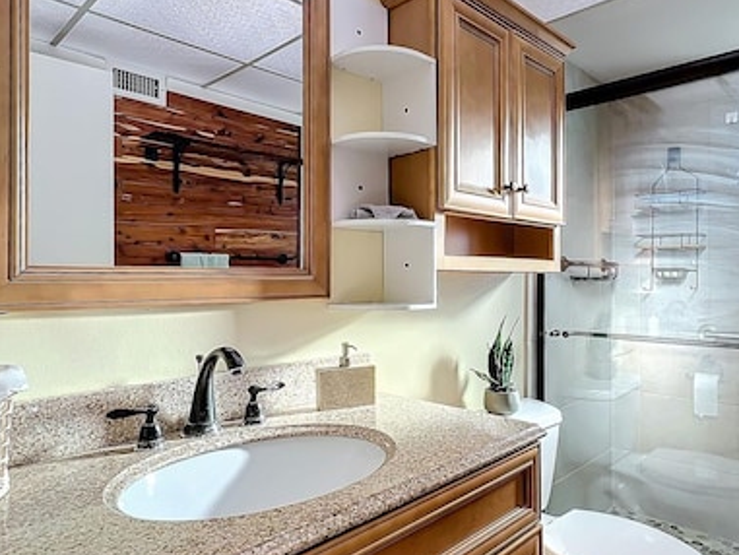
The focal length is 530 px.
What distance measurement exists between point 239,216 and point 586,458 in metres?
1.83

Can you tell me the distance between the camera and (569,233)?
2106 mm

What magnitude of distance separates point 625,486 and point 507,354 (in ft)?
3.36

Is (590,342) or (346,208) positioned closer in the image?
(346,208)

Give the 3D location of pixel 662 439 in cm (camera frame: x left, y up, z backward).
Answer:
(-127, -70, -211)

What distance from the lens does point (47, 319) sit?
3.38 feet

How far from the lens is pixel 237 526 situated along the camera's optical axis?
703mm

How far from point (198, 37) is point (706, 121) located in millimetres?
1827

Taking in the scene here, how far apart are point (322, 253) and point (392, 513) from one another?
0.68 m

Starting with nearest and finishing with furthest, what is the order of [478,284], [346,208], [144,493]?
[144,493]
[346,208]
[478,284]

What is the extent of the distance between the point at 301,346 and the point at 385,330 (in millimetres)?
276

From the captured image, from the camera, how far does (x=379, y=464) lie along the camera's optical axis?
1.02 meters

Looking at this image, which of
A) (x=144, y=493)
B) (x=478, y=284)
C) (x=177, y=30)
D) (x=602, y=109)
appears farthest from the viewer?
(x=602, y=109)

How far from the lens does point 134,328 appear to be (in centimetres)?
111

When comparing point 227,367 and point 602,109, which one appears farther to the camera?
point 602,109

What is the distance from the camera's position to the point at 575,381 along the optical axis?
2.18 m

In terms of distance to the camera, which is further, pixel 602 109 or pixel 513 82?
pixel 602 109

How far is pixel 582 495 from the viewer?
2177mm

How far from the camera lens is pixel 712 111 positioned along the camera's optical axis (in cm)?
186

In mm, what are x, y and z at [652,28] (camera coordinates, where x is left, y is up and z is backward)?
(-1072, 939, -1834)

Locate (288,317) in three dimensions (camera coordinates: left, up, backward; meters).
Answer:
(0.18, -0.10, -1.32)

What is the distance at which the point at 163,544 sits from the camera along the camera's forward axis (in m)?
0.67

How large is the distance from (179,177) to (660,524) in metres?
2.24
